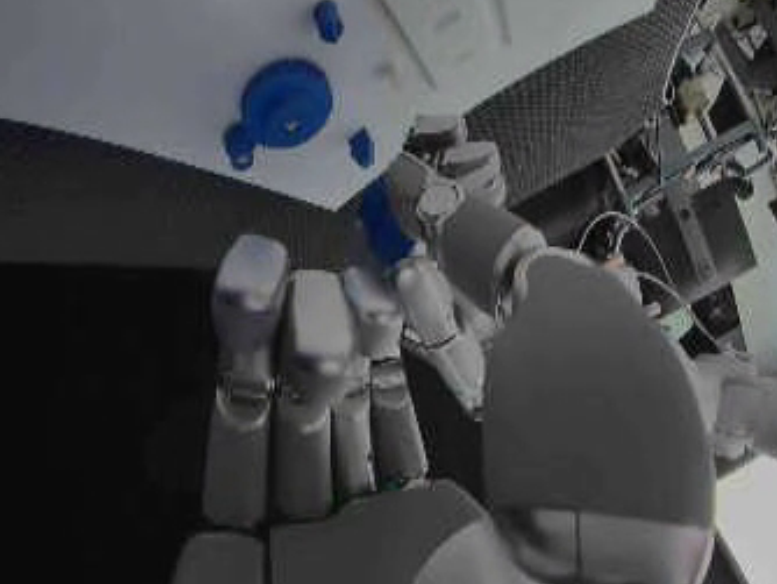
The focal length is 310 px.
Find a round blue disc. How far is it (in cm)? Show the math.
Pixel: (287, 105)
Endpoints: (286, 59), (286, 147)
Span in the image = 147 - 59 = 88 px
Actual span ~ 4.7 cm
Depth = focal length * actual span / span in the image = 310 * 4.7 / 88 = 16.6 cm
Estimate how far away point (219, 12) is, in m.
0.108
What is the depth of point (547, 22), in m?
0.200
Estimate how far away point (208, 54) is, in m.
0.123
